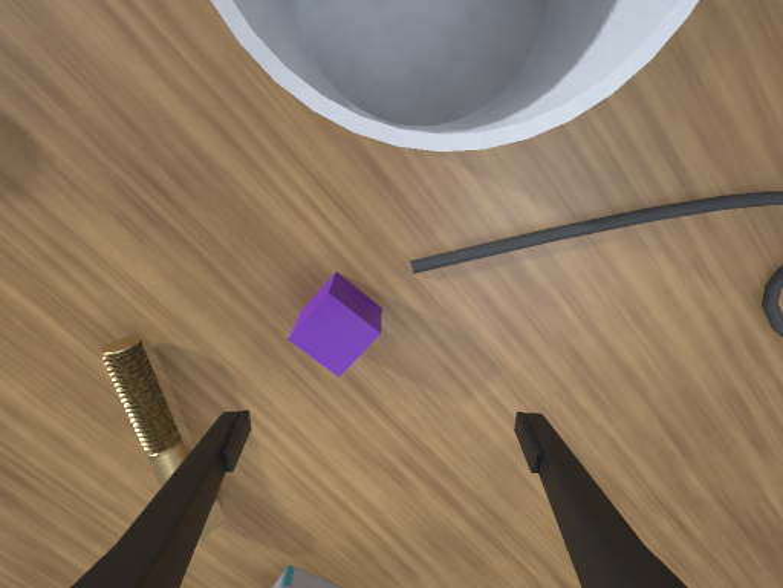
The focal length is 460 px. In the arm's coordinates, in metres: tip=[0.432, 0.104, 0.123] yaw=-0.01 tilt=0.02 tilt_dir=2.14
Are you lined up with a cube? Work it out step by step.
Cube: pixel (337, 325)
Going straight down, the gripper lands at: (386, 302)
Gap right in the picture ≈ -0.018 m
Gap up in the picture ≈ 0.001 m
Picture right, in the arm's axes = (cos(yaw), sin(yaw)) = (cos(-0.01), sin(-0.01)) = (1.000, -0.010)
Picture up, in the arm's axes = (-sin(yaw), cos(yaw)) = (0.010, 1.000)
Move = gap right × picture right + gap up × picture up = -0.018 × (1.000, -0.010) + 0.001 × (0.010, 1.000) = (-0.018, 0.001) m
Target = tip + move = (0.432, 0.104) + (-0.018, 0.001) = (0.414, 0.105) m
Distance to move = √((-0.018)² + 0.001²) = 0.018 m
Lined up (within 0.02 m)? 0.018 < 0.02, so yes
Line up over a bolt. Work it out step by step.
Bolt: pixel (150, 414)
Going straight down, the gripper lands at: (386, 302)
Gap right in the picture ≈ -0.101 m
Gap up in the picture ≈ -0.045 m
Picture right, in the arm's axes = (cos(yaw), sin(yaw)) = (cos(-0.01), sin(-0.01)) = (1.000, -0.010)
Picture up, in the arm's axes = (-sin(yaw), cos(yaw)) = (0.010, 1.000)
Move = gap right × picture right + gap up × picture up = -0.101 × (1.000, -0.010) + (-0.045) × (0.010, 1.000) = (-0.101, -0.044) m
Target = tip + move = (0.432, 0.104) + (-0.101, -0.044) = (0.331, 0.060) m
Distance to move = √((-0.101)² + (-0.044)²) = 0.110 m
Lined up before the move (within 0.02 m)? 0.110 ≥ 0.02, so no
